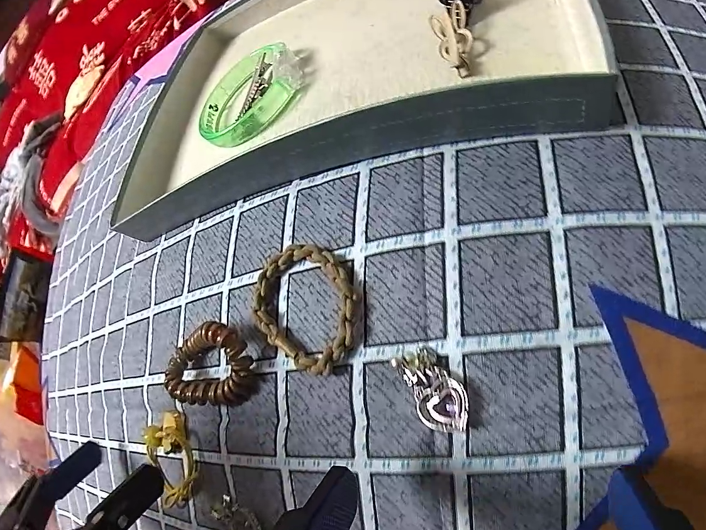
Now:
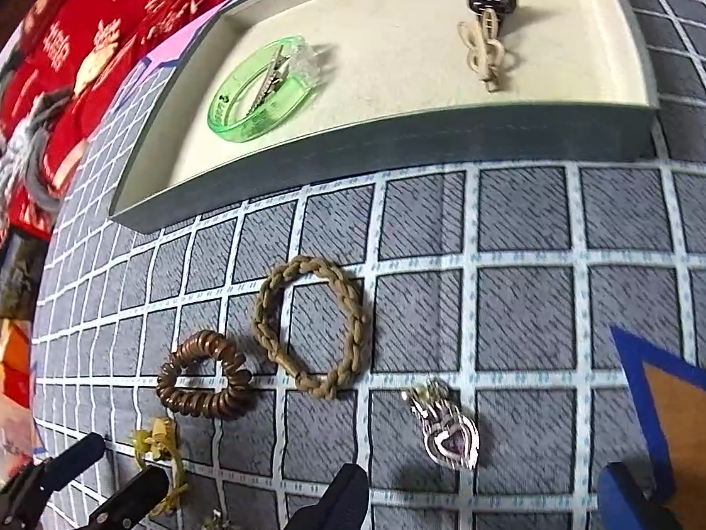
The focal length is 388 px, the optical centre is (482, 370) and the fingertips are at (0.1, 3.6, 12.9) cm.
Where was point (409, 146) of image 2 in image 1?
[388, 134]
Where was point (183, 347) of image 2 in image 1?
[188, 341]
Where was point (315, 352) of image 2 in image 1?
[311, 332]
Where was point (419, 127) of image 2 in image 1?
[395, 114]
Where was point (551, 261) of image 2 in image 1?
[528, 228]
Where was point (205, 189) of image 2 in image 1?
[201, 192]
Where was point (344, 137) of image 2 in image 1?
[326, 131]
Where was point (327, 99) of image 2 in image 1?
[310, 100]
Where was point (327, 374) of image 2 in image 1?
[323, 352]
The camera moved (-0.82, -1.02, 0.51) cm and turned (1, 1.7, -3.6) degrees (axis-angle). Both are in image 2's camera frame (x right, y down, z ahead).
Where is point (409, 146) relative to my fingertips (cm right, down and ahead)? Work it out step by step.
In image 1: (388, 134)
Lens distortion: too large to triangulate
Depth ≈ 12.6 cm
Right of the camera ≈ -2.7 cm
Down from the camera ≈ -8.4 cm
Offset = (right, down, depth) - fingertips = (-2.7, -8.4, 12.6) - (0.1, 3.6, 12.9) = (-2.8, -12.0, -0.3) cm
Would closing now pinch that exact spot? no
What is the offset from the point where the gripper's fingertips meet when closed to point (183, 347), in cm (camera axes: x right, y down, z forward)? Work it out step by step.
In image 1: (188, 341)
Lens distortion: too large to triangulate
Depth ≈ 14.1 cm
Right of the camera ≈ -13.9 cm
Down from the camera ≈ -1.1 cm
Offset = (right, down, depth) - fingertips = (-13.9, -1.1, 14.1) - (0.1, 3.6, 12.9) = (-14.0, -4.7, 1.2) cm
Would closing now pinch that exact spot? no
